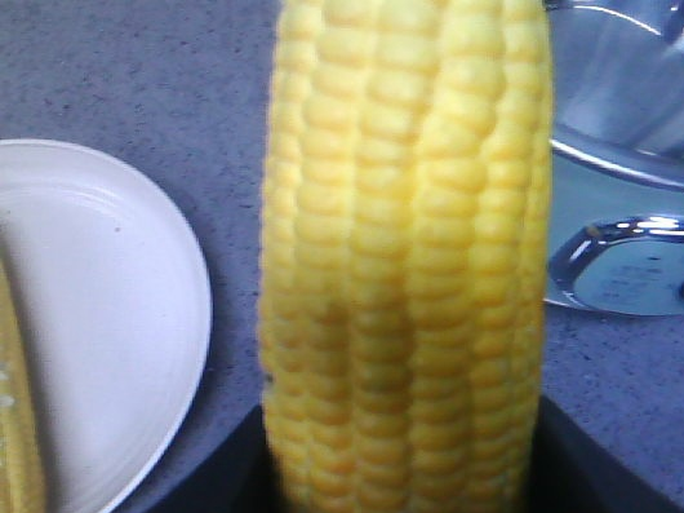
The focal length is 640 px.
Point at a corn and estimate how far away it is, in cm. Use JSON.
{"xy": [408, 167], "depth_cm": 8.0}
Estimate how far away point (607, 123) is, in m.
0.345
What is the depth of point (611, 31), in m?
0.353
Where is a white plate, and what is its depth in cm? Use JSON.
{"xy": [107, 268], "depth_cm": 31.1}
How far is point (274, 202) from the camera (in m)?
0.086
